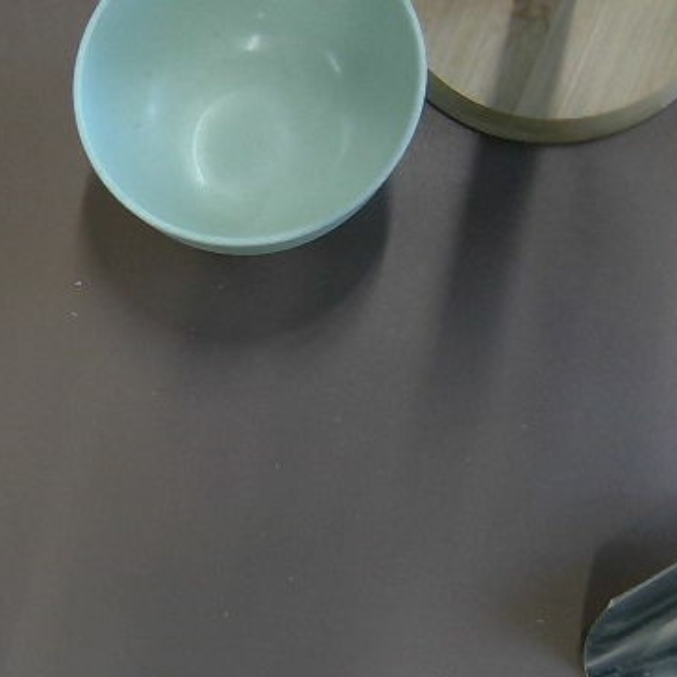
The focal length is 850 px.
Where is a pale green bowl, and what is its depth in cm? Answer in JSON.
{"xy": [241, 121], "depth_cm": 37.5}
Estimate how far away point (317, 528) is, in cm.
35.5
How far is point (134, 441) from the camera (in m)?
0.37
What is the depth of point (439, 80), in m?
0.37
